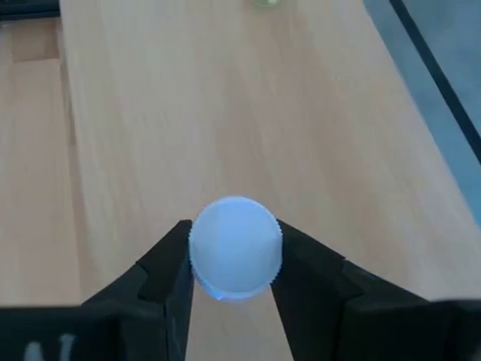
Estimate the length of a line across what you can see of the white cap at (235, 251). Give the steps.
Actual span ~ 2.8 cm
Edge pixels: (235, 197), (235, 299)
Span in pixels = 299 - 197 = 102 px
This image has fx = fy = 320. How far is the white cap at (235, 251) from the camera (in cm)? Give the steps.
Distance = focal length * actual span / span in pixels = 320 * 2.8 / 102 = 8.8 cm
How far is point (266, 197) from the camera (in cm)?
16.4
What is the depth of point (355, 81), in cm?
19.5
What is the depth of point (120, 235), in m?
0.150
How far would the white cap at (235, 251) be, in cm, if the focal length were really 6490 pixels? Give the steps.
Distance = focal length * actual span / span in pixels = 6490 * 2.8 / 102 = 178.2 cm
